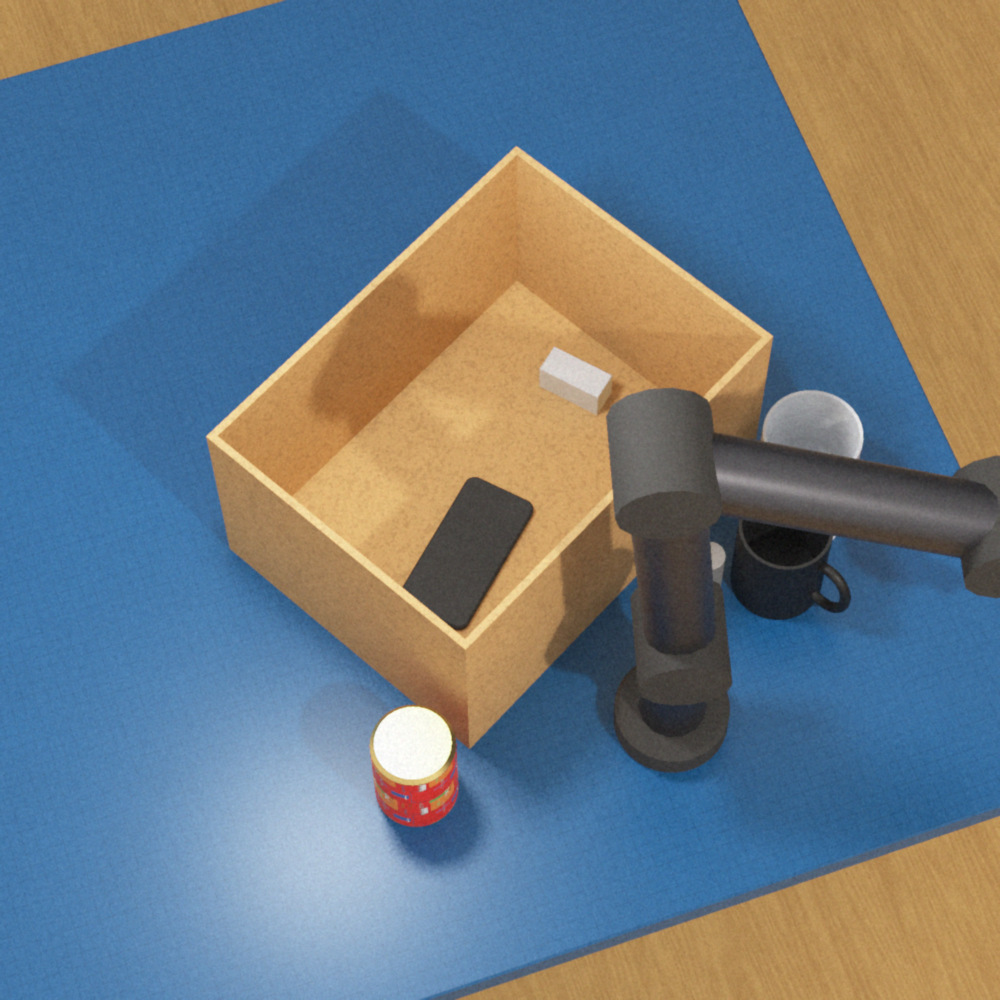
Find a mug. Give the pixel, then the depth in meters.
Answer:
[783,571], 2.421 meters

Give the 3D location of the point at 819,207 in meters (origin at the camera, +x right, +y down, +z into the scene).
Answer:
(0.316, -0.290, 2.716)

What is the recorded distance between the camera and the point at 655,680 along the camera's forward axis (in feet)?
7.465

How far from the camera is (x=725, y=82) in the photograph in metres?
2.785

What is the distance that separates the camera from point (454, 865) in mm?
2407

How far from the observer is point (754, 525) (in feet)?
8.226

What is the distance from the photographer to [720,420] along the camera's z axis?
2.430 metres

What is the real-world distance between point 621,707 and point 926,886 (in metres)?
0.851

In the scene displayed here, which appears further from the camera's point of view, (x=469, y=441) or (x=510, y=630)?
(x=469, y=441)

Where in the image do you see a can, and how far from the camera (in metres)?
(414, 765), 2.332 metres

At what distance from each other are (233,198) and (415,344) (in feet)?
0.930

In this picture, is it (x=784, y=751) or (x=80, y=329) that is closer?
(x=784, y=751)

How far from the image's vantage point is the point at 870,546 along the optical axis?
254.6 centimetres

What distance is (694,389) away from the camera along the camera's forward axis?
8.417 ft

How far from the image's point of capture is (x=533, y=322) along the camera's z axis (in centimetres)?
265.4

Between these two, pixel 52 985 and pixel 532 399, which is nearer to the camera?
pixel 52 985

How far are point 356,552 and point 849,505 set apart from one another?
0.463 meters

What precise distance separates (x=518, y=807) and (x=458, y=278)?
498mm

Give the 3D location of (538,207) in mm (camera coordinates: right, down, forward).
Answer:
(35, -269, 2527)
